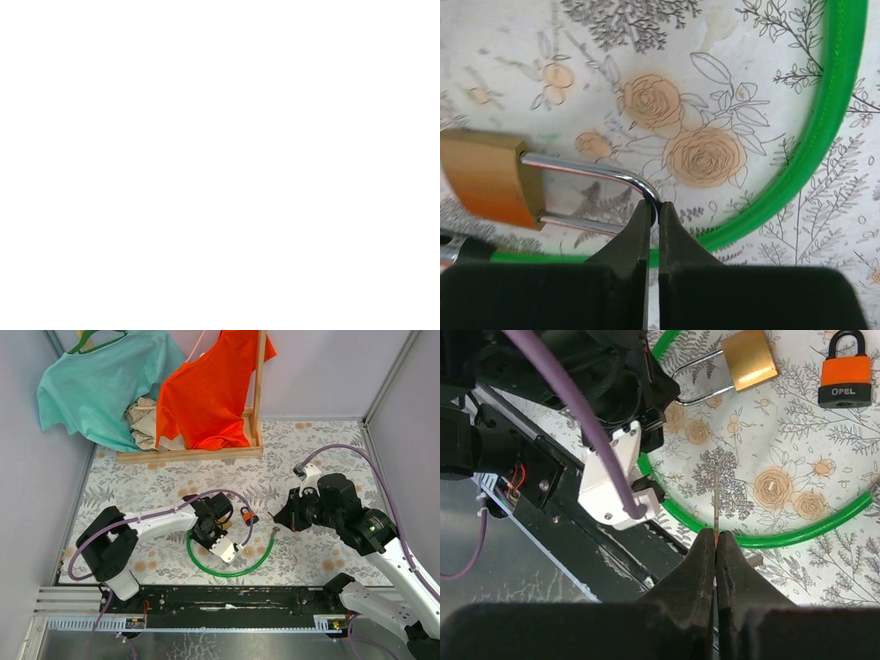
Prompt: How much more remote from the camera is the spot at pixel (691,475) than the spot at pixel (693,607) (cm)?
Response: 34.9

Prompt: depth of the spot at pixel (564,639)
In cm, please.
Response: 3.4

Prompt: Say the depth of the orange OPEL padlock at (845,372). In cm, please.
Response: 31.3

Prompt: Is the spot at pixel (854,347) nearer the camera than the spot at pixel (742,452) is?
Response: yes

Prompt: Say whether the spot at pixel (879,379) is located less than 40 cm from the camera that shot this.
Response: yes

